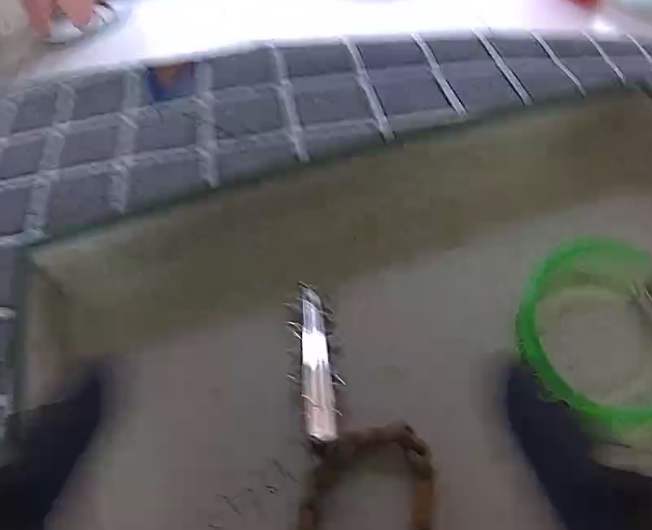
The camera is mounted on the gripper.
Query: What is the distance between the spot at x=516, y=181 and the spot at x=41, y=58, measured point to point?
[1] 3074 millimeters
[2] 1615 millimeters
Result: [2]
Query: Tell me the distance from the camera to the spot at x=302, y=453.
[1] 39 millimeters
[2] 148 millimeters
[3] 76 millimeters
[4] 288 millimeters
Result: [2]
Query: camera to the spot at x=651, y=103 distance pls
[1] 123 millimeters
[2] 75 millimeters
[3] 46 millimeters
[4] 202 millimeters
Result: [4]
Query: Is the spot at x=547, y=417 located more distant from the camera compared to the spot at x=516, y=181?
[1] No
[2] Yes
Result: [1]
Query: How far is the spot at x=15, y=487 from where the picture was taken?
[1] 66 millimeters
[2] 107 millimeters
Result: [1]
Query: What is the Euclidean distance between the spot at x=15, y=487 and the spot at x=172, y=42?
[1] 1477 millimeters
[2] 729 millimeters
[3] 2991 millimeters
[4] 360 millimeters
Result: [1]
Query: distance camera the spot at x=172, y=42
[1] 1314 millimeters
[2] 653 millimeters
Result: [1]
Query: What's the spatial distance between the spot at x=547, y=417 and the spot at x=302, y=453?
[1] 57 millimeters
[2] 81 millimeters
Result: [2]
